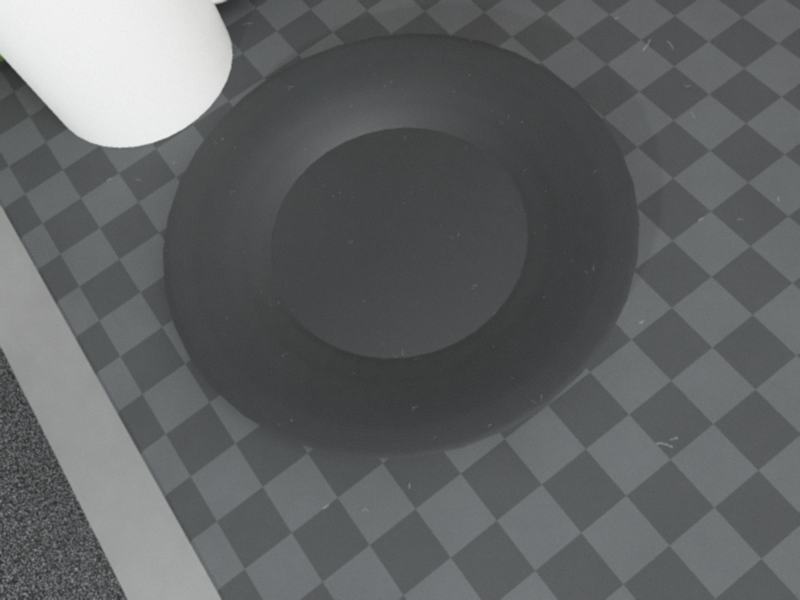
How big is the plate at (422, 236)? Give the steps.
True span ≈ 18.1 cm
Edges: (178, 333), (623, 158)
Span in the image = √((623 − 178)² + (333 − 158)²) = 478 px
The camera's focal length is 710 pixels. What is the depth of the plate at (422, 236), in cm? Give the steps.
Depth = focal length × true span ÷ span in the image = 710 × 18.1 ÷ 478 = 26.9 cm
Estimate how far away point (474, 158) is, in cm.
29.5
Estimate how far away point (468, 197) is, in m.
0.29
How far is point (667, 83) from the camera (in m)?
0.30
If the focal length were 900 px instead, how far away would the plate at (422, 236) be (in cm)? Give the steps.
Depth = focal length × true span ÷ span in the image = 900 × 18.1 ÷ 478 = 34.1 cm
